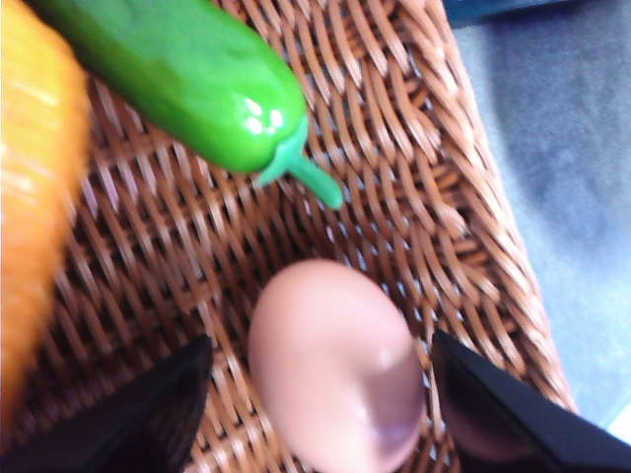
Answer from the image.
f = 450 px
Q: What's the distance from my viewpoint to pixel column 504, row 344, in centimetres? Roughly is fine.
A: Its depth is about 12 centimetres.
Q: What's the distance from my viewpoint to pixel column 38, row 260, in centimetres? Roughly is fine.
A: Its depth is about 8 centimetres.
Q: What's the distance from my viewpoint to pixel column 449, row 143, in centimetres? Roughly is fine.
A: Its depth is about 11 centimetres.
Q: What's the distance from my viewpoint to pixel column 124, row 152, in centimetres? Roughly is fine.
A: Its depth is about 12 centimetres.
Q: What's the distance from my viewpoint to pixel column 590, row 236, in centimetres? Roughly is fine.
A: Its depth is about 24 centimetres.
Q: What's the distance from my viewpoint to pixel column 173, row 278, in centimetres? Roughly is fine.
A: Its depth is about 13 centimetres.
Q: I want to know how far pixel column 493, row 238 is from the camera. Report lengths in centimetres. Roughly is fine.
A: I'd say 12 centimetres.
